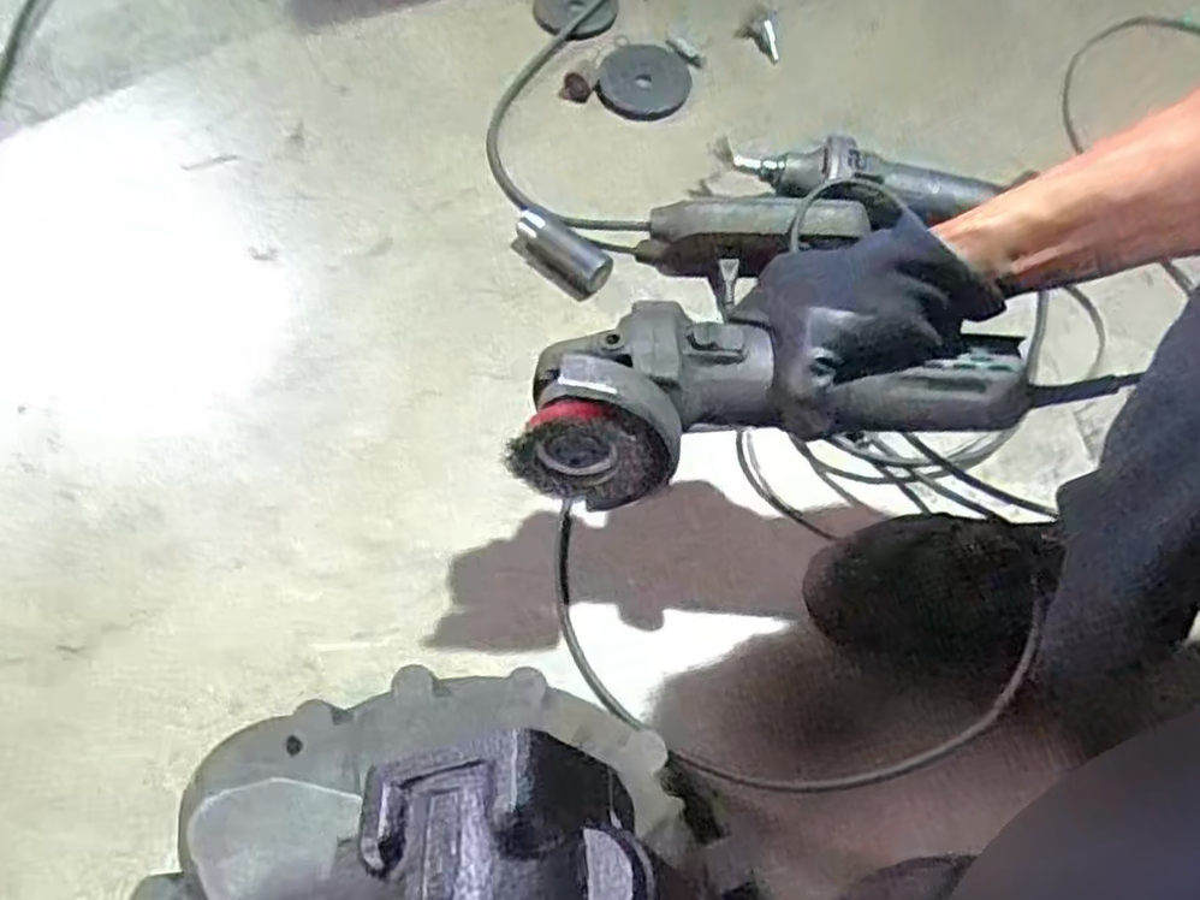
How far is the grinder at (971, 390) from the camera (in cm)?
46.4
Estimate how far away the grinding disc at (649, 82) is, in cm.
85.4
